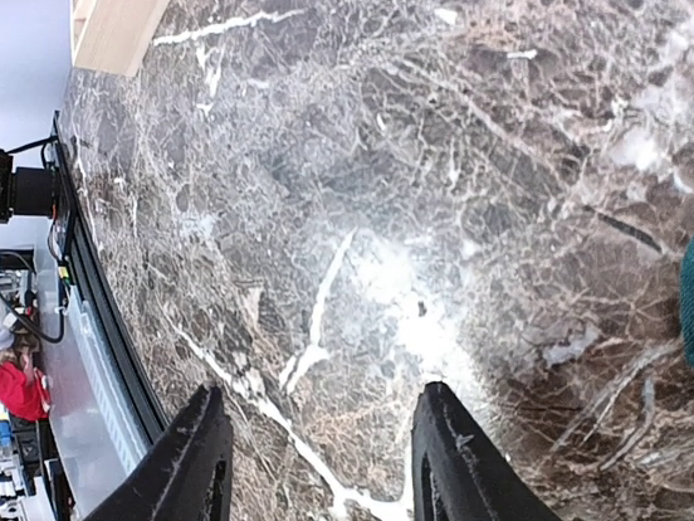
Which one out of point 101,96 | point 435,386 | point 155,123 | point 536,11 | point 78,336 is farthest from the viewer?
point 78,336

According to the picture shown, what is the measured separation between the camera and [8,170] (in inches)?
15.71

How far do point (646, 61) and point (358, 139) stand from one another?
3.60 inches

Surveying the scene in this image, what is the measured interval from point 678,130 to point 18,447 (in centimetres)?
337.4

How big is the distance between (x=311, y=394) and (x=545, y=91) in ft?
0.417

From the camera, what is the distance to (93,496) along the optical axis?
413mm

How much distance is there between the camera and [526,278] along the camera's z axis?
10.3cm

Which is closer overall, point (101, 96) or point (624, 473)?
point (624, 473)

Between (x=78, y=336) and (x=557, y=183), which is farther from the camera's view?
(x=78, y=336)

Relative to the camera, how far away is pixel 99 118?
0.358 metres

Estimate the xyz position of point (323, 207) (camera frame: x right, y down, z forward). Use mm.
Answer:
(-8, -19, 150)

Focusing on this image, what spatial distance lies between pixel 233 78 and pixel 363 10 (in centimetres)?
8.3

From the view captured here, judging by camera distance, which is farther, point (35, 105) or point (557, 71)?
point (35, 105)

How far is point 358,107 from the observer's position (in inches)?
5.47

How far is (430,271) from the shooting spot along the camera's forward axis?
0.122m

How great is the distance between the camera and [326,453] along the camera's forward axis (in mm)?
150

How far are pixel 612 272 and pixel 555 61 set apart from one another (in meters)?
0.055

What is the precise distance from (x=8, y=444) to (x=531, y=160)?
3.412 m

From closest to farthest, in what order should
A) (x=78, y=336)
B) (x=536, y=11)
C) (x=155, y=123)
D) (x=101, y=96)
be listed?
(x=536, y=11), (x=155, y=123), (x=101, y=96), (x=78, y=336)

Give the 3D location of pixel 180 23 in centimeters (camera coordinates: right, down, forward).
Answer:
(-10.7, -15.6, 23.8)

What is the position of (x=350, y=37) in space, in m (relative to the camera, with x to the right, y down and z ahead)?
(0.002, -0.080, 0.141)

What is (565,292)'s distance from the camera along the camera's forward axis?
0.096m

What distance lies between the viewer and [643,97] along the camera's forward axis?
3.15 inches
